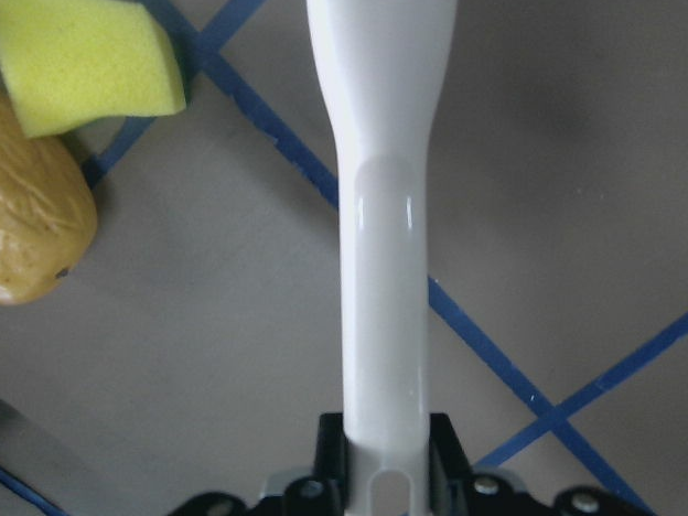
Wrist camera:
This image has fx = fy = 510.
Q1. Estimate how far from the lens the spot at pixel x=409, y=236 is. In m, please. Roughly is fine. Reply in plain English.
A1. The distance from the camera to the spot at pixel x=409, y=236 is 0.14 m.

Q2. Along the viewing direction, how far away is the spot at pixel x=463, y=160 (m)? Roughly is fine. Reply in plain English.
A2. The spot at pixel x=463, y=160 has a depth from the camera of 0.21 m.

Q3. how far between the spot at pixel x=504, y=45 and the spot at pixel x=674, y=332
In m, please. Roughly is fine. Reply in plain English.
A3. Going straight from the spot at pixel x=504, y=45 to the spot at pixel x=674, y=332 covers 0.16 m.

